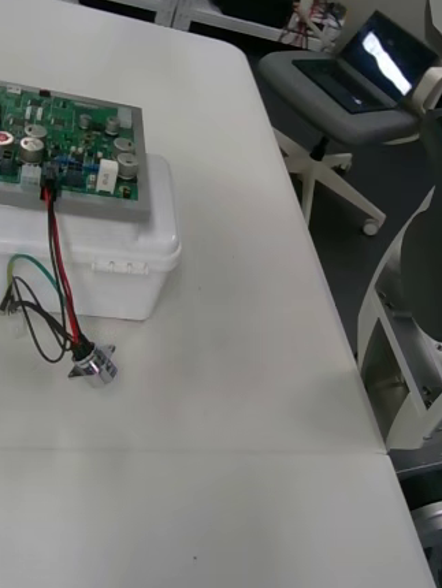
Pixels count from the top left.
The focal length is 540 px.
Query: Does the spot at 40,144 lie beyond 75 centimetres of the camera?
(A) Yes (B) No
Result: B
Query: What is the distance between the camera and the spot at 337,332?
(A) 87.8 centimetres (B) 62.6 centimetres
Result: B
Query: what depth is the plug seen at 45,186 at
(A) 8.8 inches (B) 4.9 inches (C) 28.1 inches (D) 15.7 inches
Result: D
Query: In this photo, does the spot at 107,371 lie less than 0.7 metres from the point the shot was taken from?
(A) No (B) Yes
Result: B
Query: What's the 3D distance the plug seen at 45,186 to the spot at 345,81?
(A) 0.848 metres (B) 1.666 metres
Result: B
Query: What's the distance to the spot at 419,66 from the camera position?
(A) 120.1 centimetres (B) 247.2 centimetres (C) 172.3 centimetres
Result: C
